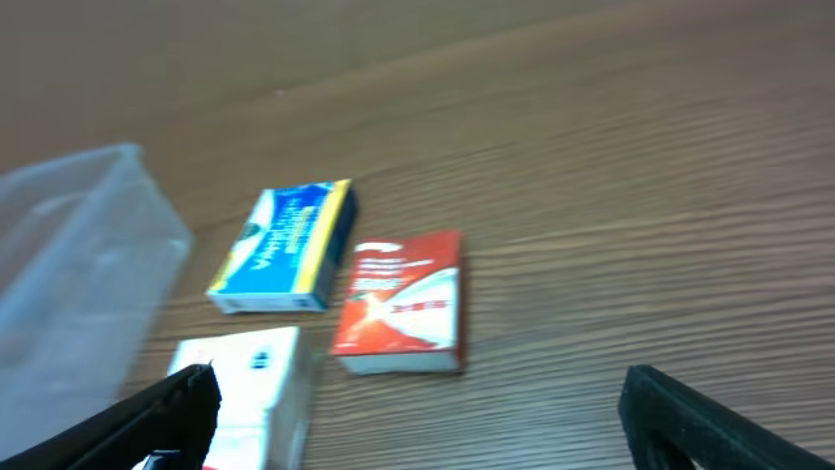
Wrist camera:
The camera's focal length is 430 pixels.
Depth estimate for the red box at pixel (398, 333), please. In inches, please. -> 9.3 in
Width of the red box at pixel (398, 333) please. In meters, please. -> 0.071 m
